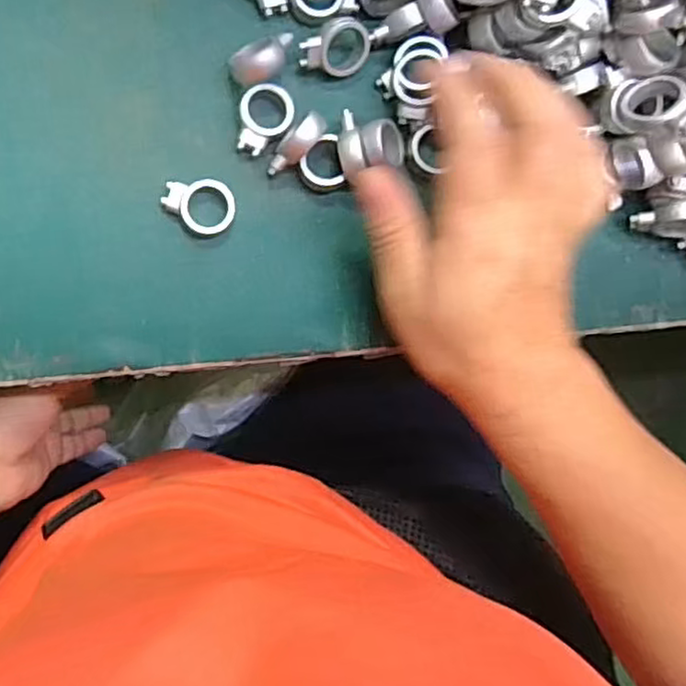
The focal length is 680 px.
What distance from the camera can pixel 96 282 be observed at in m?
0.298

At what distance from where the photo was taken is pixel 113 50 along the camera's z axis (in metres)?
0.298

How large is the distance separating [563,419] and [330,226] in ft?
0.433

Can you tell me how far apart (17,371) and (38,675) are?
0.137m

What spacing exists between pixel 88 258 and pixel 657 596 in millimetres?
276

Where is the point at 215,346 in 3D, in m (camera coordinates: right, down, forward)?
(-0.064, 0.001, 0.319)

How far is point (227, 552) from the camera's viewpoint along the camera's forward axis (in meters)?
0.290

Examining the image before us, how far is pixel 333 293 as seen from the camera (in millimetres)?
338

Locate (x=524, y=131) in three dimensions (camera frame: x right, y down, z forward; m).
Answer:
(0.065, -0.083, 0.275)

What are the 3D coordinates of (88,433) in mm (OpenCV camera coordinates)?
(-177, 62, 440)

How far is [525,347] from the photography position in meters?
0.295

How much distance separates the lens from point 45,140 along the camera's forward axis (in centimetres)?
29.0

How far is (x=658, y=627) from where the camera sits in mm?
314

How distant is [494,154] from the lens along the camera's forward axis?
0.271 meters

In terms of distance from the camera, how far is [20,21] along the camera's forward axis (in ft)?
0.938

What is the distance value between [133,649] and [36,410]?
183 mm

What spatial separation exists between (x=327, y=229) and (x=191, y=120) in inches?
3.36

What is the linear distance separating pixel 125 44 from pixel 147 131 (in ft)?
0.143
